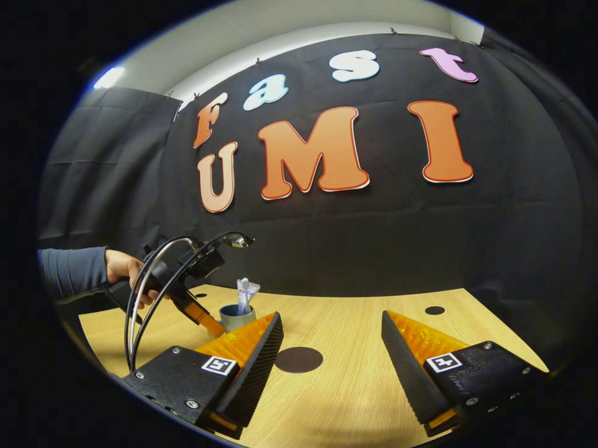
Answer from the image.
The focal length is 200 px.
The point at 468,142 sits 14 in from the camera.
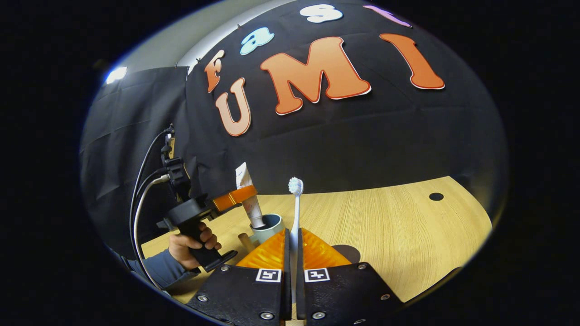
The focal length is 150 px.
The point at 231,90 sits 24 in from the camera.
